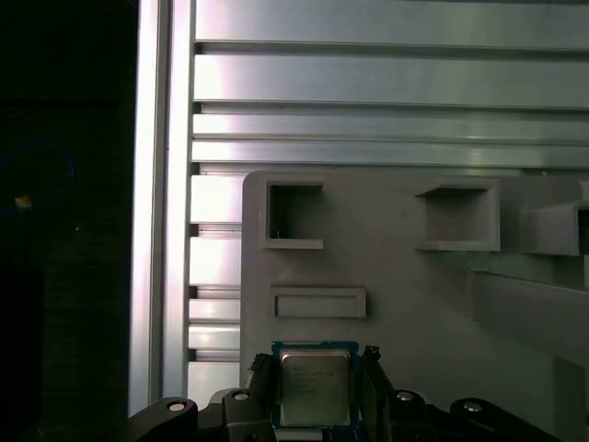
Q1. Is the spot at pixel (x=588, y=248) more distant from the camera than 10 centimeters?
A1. yes

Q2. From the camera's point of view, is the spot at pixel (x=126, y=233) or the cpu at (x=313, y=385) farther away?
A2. the spot at pixel (x=126, y=233)

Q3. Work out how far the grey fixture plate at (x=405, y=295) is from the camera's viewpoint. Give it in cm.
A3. about 22.8 centimeters

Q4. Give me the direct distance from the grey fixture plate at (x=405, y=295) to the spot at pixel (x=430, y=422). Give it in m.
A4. about 0.142 meters

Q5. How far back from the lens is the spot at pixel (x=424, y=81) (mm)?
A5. about 240 millimeters

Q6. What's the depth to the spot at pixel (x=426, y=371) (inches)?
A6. about 8.9 inches

